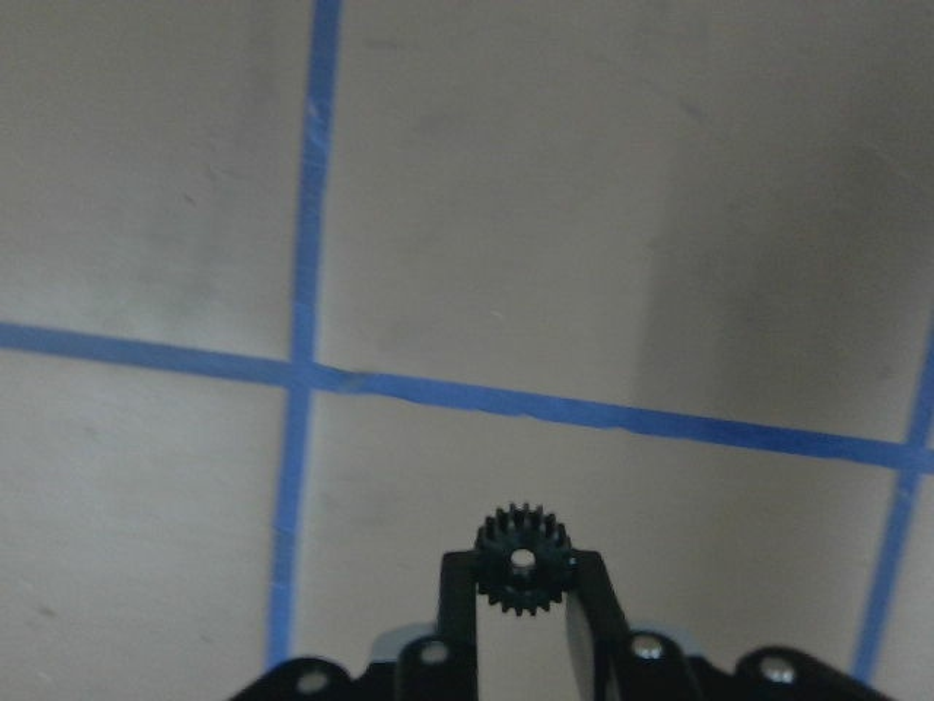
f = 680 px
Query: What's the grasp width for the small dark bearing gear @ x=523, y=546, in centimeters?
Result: 2.2 cm
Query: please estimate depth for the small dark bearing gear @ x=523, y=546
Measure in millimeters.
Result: 154 mm
